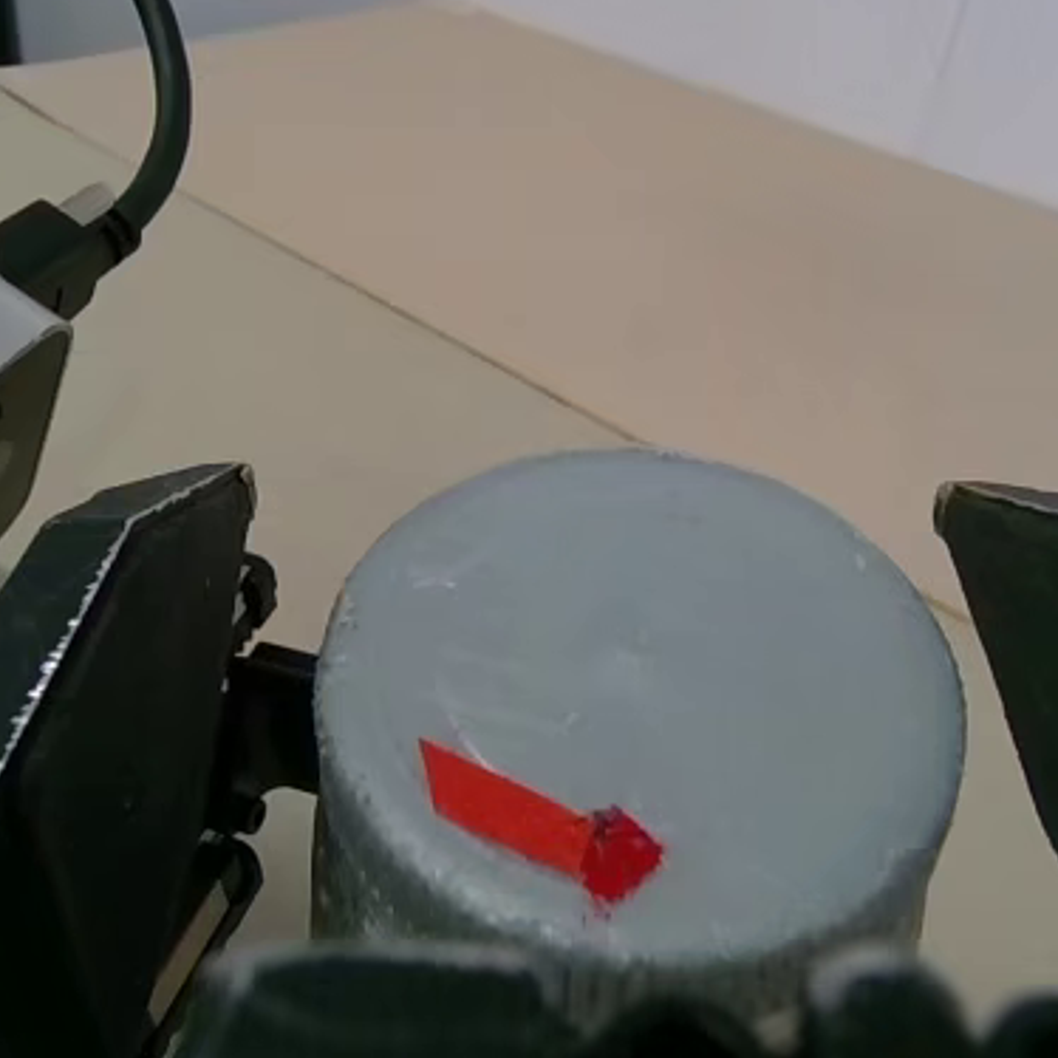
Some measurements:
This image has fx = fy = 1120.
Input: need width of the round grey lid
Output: 4.6 cm
